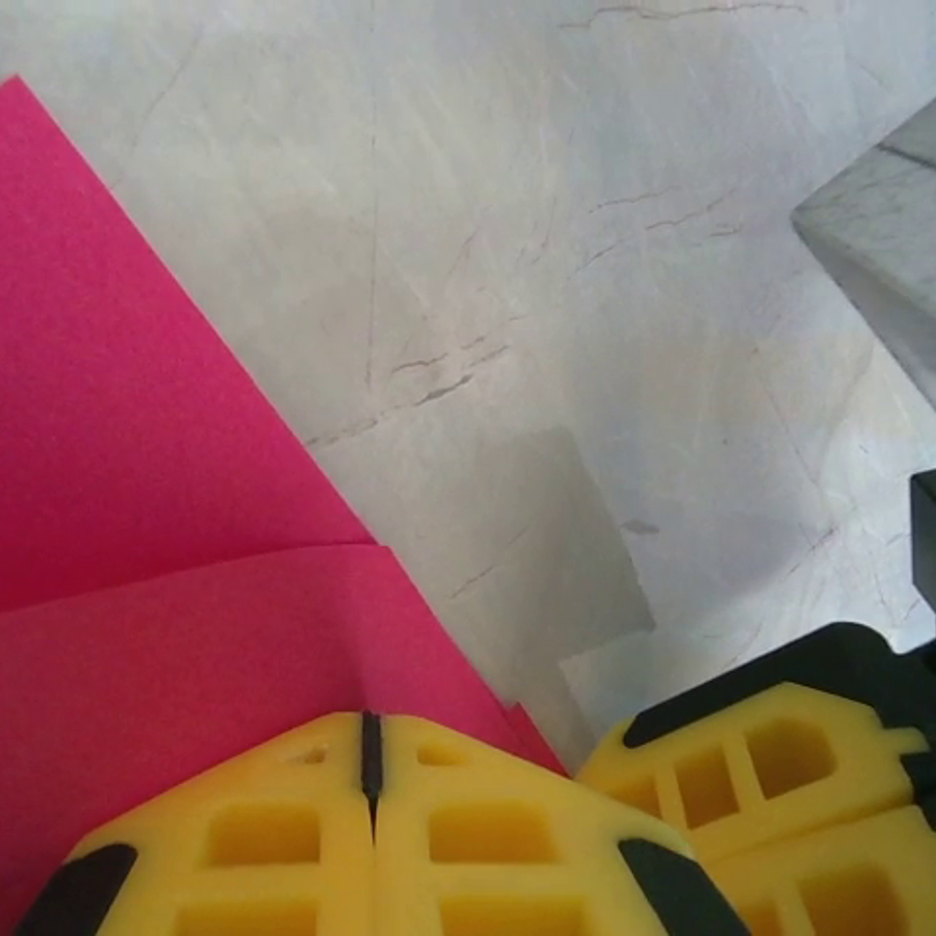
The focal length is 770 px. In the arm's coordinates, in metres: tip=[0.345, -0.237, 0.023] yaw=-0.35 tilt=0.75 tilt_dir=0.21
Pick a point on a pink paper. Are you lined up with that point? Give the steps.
Pink paper: at (8, 420)
Spot straight below the gripper: (355, 749)
Error right in the picture ≈ -0.039 m
Error up in the picture ≈ 0.042 m
Picture right, in the arm's axes = (cos(yaw), sin(yaw)) = (cos(-0.35), sin(-0.35)) = (0.939, -0.343)
Picture up, in the arm's axes = (-sin(yaw), cos(yaw)) = (0.343, 0.939)
Move = error right * picture right + error up * picture up = -0.039 * (0.939, -0.343) + 0.042 * (0.343, 0.939) = (-0.022, 0.053) m
Target = tip + move = (0.345, -0.237) + (-0.022, 0.053) = (0.323, -0.184) m
Length of the move = sqrt((-0.022)^2 + 0.053^2) = 0.057 m
Lined up (within 0.02 m)? 0.057 >= 0.02, so no
